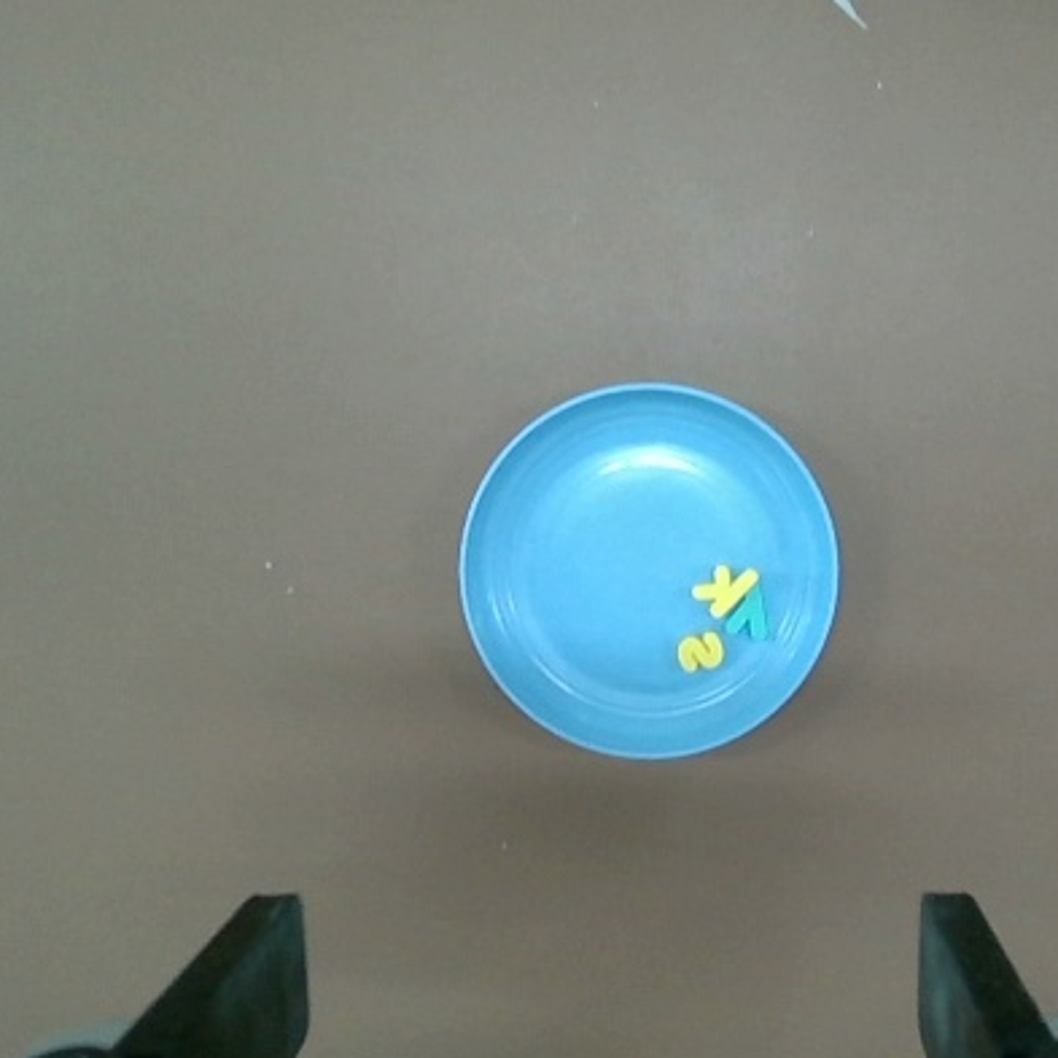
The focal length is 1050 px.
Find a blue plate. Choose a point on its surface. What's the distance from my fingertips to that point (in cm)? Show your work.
Where the fingertips would meet: at (615, 917), depth: about 16.4 cm
Blue plate: at (639, 491), depth: about 55.9 cm
Ahead = object depth - fingertip depth = 55.9 - 16.4 = 39.5 cm
Right of the fingertips: about -1.2 cm
Down from the fingertips: about -7.9 cm
Straight-line distance = sqrt(ahead^2 + right^2 + down^2) = sqrt(39.5^2 + (-1.2)^2 + (-7.9)^2) = 40.3 cm
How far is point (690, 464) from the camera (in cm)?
55.8
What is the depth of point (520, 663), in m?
0.56
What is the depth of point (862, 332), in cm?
55.9
